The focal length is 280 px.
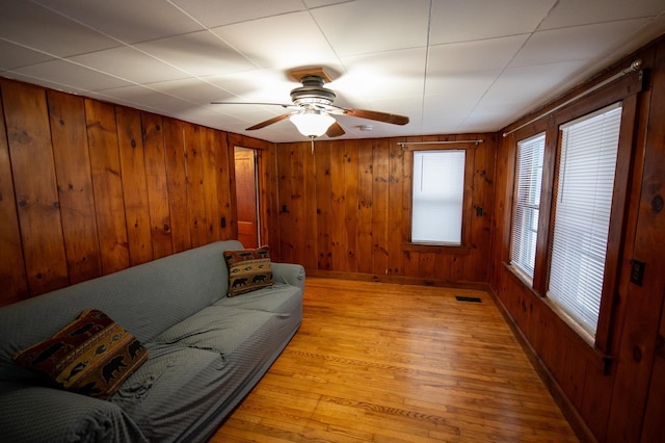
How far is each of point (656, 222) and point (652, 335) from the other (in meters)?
0.52

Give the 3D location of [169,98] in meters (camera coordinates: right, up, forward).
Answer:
(-1.28, 0.97, 2.22)

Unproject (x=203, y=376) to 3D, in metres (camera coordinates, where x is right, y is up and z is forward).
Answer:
(-0.76, -0.92, 1.67)

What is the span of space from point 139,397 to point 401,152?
393 cm

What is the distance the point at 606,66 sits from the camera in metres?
1.64

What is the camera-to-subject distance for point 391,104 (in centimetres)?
246

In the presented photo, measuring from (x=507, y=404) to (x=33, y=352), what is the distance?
285cm

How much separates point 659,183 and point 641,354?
2.67ft

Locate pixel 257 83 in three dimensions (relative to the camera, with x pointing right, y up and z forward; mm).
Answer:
(-511, 934, 1918)

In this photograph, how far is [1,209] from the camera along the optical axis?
1747mm

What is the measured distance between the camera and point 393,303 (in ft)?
12.2

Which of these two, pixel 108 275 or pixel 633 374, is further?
pixel 108 275

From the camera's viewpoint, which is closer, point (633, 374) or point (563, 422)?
point (633, 374)

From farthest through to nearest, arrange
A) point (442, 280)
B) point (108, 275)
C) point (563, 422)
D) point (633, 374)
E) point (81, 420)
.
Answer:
point (442, 280) > point (108, 275) > point (563, 422) > point (633, 374) > point (81, 420)

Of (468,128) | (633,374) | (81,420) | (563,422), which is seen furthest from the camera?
(468,128)

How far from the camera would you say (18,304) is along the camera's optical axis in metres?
1.62

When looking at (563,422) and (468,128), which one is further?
(468,128)

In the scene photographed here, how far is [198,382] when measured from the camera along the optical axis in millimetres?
1638

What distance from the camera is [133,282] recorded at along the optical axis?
6.96 feet

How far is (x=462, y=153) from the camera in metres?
4.00

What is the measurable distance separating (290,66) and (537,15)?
1.18 metres

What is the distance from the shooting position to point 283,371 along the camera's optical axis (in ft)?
7.82

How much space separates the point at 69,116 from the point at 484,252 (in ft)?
15.6
